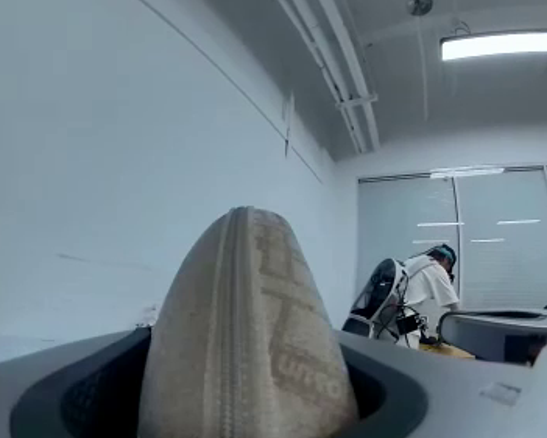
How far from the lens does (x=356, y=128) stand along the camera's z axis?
2293 mm

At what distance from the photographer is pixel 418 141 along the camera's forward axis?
2.42m

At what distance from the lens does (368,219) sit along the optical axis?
2.55 meters

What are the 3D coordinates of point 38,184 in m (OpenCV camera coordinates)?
(-0.588, -0.094, 0.409)

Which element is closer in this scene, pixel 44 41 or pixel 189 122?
pixel 44 41

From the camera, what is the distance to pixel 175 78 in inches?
31.96

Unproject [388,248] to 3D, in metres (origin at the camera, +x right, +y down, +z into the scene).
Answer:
(1.198, 0.298, 2.407)

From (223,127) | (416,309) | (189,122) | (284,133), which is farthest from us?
(284,133)

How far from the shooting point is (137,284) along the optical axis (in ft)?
2.21

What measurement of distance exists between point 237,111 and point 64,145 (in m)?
0.89

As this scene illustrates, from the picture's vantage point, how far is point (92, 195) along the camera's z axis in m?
0.55

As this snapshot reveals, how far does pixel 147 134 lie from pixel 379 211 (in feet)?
7.87

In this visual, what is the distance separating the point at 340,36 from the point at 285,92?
580mm

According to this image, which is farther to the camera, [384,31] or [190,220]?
[384,31]

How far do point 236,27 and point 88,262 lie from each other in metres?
1.53

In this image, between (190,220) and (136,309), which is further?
(190,220)

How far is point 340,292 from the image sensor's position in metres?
2.47

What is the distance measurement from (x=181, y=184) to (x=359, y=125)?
6.688 feet

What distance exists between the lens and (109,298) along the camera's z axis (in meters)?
0.58

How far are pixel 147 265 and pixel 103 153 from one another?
1.306 ft

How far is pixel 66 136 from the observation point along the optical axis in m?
0.47

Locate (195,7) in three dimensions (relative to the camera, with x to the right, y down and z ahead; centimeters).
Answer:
(-33.6, -109.5, 91.9)

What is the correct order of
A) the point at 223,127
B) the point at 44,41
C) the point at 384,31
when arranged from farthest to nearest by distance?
the point at 384,31
the point at 223,127
the point at 44,41
